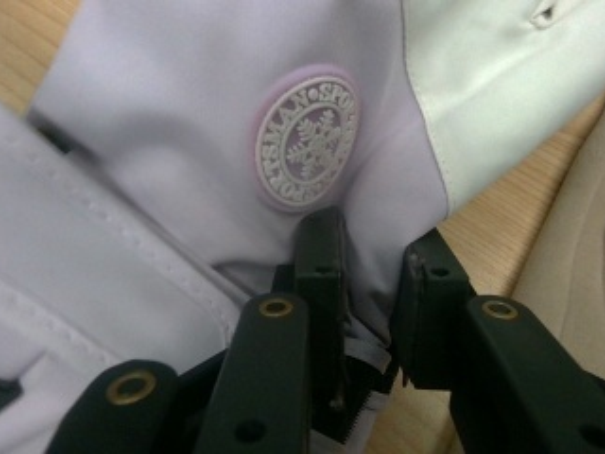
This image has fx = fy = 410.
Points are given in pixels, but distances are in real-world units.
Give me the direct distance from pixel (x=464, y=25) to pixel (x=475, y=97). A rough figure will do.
It comes to 14 mm.
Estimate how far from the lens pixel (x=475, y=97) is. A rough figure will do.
81 mm, roughly.
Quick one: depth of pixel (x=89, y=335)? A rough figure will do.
It's about 81 mm away.
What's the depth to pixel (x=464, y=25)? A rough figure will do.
I'd estimate 78 mm.
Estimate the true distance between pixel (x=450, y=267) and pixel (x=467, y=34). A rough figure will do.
I get 46 mm.
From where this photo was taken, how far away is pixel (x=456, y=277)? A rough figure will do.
Depth: 75 mm.
